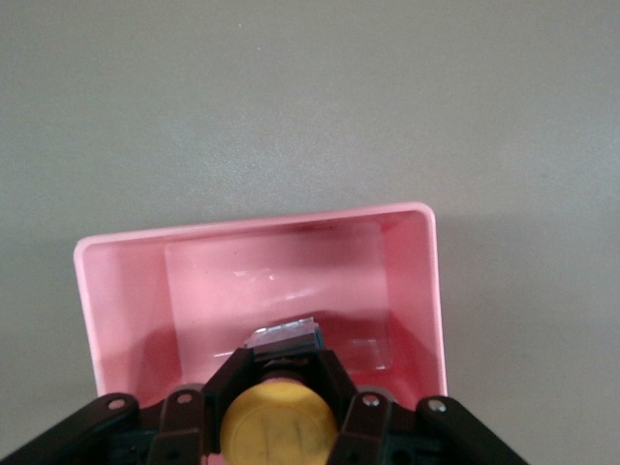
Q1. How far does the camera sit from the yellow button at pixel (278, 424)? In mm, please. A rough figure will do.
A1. 113mm

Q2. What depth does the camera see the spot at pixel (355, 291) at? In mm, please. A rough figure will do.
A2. 224mm

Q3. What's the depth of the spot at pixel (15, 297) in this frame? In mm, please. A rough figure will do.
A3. 221mm

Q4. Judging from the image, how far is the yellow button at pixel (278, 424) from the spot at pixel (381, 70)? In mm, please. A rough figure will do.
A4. 190mm

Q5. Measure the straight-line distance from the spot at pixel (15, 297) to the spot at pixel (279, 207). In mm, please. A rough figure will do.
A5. 167mm

